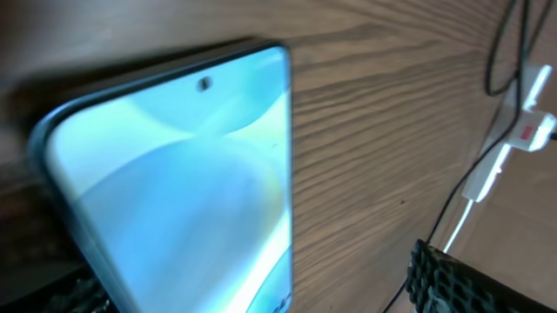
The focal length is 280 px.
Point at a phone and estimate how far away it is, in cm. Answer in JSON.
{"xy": [161, 152], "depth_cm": 7.3}
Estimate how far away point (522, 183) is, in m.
0.719
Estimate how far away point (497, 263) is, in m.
0.791
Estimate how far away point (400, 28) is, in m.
0.149
